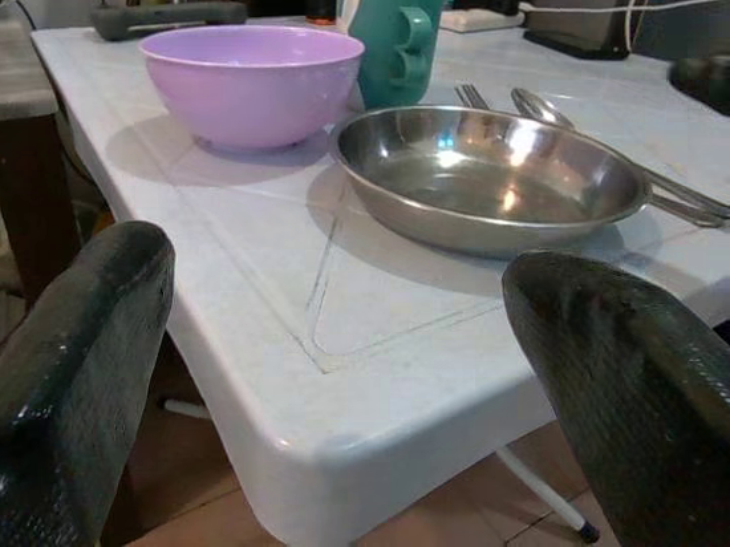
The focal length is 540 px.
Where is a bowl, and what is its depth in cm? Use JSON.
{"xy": [254, 76], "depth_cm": 28.9}
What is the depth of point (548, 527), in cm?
85.6
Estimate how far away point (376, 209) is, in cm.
26.4
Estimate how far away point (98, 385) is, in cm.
6.7
